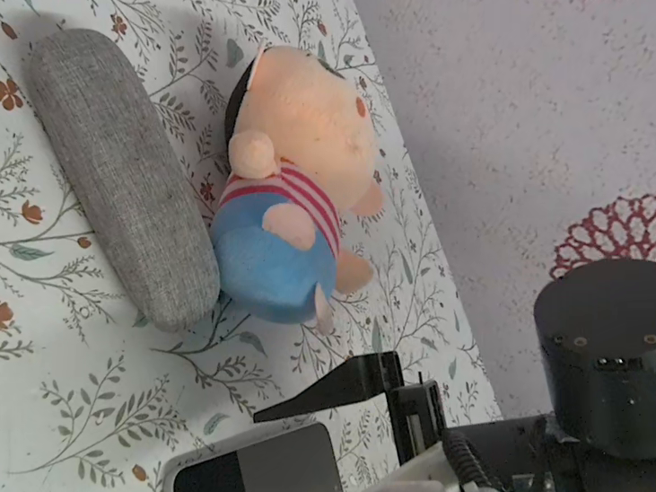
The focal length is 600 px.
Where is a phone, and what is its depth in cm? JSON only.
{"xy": [242, 487], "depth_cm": 33.9}
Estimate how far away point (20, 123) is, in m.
0.29
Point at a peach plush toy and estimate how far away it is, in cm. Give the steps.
Location: (302, 143)
Edges: (281, 321), (320, 63)
Apparent span = √((320 - 281)² + (321 - 63)²) = 261 px
Physical span ≈ 15.9 cm
Depth = focal length × physical span / apparent span = 600 × 15.9 / 261 = 36.6 cm
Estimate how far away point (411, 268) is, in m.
0.58
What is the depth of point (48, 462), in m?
0.26
